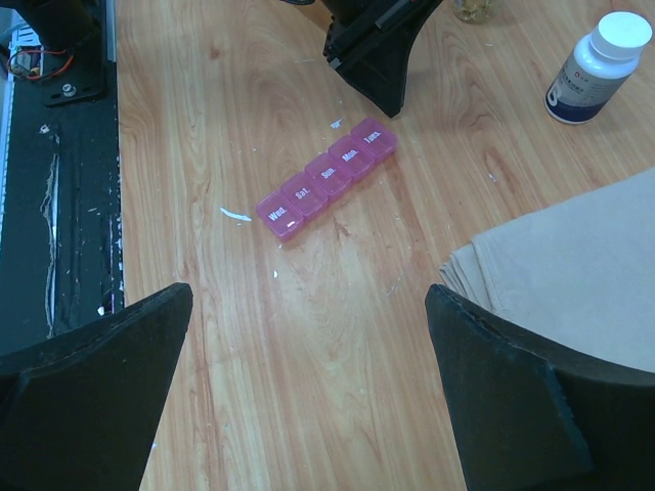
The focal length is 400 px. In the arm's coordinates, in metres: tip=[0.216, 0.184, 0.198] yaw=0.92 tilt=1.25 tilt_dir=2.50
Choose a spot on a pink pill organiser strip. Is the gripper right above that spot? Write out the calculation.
Pink pill organiser strip: pixel (331, 174)
Going straight down, the gripper lands at: (327, 353)
Gap right in the picture ~ 0.005 m
Gap up in the picture ~ 0.152 m
Picture right, in the arm's axes = (cos(yaw), sin(yaw)) = (cos(0.92), sin(0.92)) = (0.606, 0.796)
Picture up, in the arm's axes = (-sin(yaw), cos(yaw)) = (-0.796, 0.606)
Move = gap right * picture right + gap up * picture up = 0.005 * (0.606, 0.796) + 0.152 * (-0.796, 0.606) = (-0.118, 0.096) m
Target = tip + move = (0.216, 0.184) + (-0.118, 0.096) = (0.098, 0.280) m
Length of the move = sqrt((-0.118)**2 + 0.096**2) = 0.152 m
Lined up (within 0.02 m)? 0.152 >= 0.02, so no
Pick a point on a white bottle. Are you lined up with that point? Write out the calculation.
White bottle: pixel (604, 58)
Going straight down, the gripper lands at: (327, 353)
Gap right in the picture ~ 0.228 m
Gap up in the picture ~ 0.217 m
Picture right, in the arm's axes = (cos(yaw), sin(yaw)) = (cos(0.92), sin(0.92)) = (0.606, 0.796)
Picture up, in the arm's axes = (-sin(yaw), cos(yaw)) = (-0.796, 0.606)
Move = gap right * picture right + gap up * picture up = 0.228 * (0.606, 0.796) + 0.217 * (-0.796, 0.606) = (-0.035, 0.313) m
Target = tip + move = (0.216, 0.184) + (-0.035, 0.313) = (0.181, 0.497) m
Length of the move = sqrt((-0.035)**2 + 0.313**2) = 0.315 m
Lined up (within 0.02 m)? 0.315 >= 0.02, so no
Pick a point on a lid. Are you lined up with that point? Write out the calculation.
Lid: pixel (621, 35)
Going straight down, the gripper lands at: (327, 353)
Gap right in the picture ~ 0.236 m
Gap up in the picture ~ 0.227 m
Picture right, in the arm's axes = (cos(yaw), sin(yaw)) = (cos(0.92), sin(0.92)) = (0.606, 0.796)
Picture up, in the arm's axes = (-sin(yaw), cos(yaw)) = (-0.796, 0.606)
Move = gap right * picture right + gap up * picture up = 0.236 * (0.606, 0.796) + 0.227 * (-0.796, 0.606) = (-0.038, 0.325) m
Target = tip + move = (0.216, 0.184) + (-0.038, 0.325) = (0.178, 0.509) m
Length of the move = sqrt((-0.038)**2 + 0.325**2) = 0.327 m
Lined up (within 0.02 m)? 0.327 >= 0.02, so no
